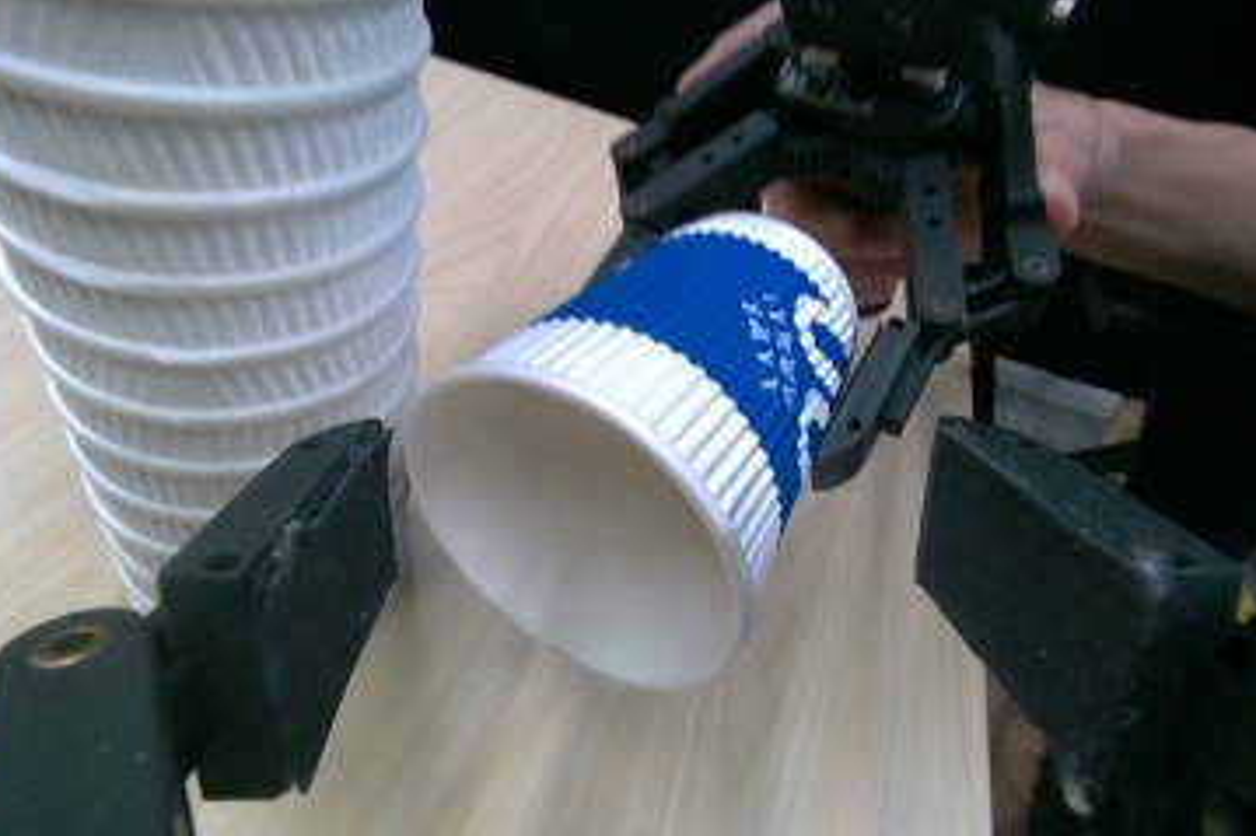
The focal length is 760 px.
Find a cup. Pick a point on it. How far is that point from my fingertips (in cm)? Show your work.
Where the fingertips would meet: at (653, 460), depth ≈ 11.2 cm
Cup: at (683, 376), depth ≈ 12.6 cm
Forward = object depth − fingertip depth = 12.6 − 11.2 = 1.4 cm
Right of the fingertips ≈ 0.6 cm
Down from the fingertips ≈ -1.3 cm
Distance = √(forward² + right² + down²) = √(1.4² + 0.6² + (-1.3)²) = 2.0 cm
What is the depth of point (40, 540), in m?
0.216
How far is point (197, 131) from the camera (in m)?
0.107
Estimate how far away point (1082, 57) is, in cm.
48.9
